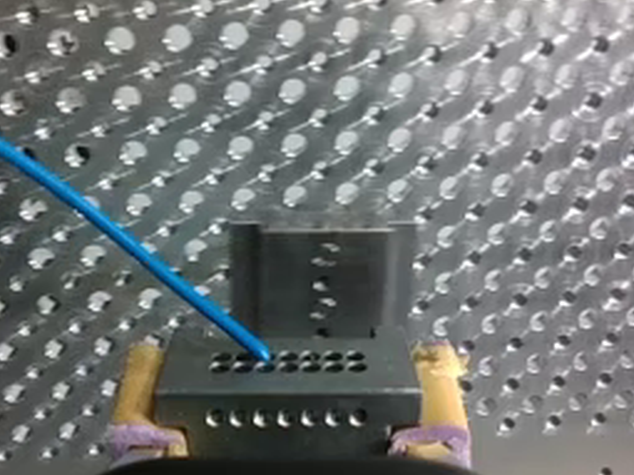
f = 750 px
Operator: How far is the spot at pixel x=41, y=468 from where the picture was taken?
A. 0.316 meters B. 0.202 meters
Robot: A
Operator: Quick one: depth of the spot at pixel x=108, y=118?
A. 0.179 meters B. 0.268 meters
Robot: B
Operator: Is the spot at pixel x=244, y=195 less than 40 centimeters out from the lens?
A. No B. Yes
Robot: B
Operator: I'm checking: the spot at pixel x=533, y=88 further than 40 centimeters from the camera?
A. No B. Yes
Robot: A
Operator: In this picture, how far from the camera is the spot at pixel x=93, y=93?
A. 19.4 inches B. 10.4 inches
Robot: B
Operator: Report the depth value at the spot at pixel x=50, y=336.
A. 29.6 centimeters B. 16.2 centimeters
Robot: A
